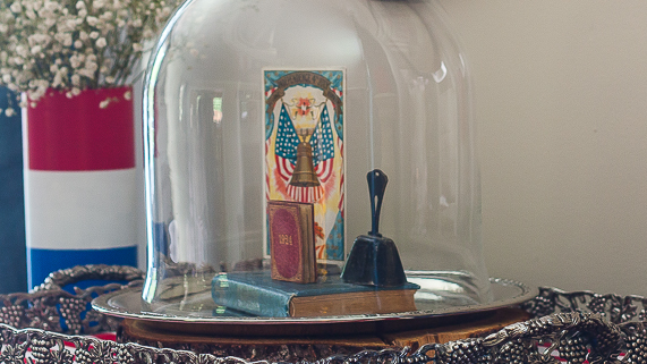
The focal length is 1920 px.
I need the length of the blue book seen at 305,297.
It comes to about 0.4 feet.
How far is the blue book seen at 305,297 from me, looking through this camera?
It's roughly 4.1 feet from the lens.
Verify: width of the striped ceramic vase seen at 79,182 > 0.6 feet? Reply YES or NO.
NO.
